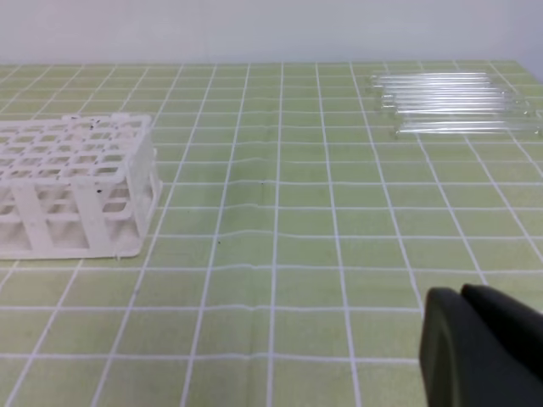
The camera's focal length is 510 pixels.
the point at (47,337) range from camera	32 cm.
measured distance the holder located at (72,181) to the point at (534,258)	33 cm.
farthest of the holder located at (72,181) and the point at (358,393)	The holder located at (72,181).
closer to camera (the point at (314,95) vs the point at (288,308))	The point at (288,308).
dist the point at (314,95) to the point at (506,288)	37 cm.
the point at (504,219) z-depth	43 cm.
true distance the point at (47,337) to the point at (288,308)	15 cm.
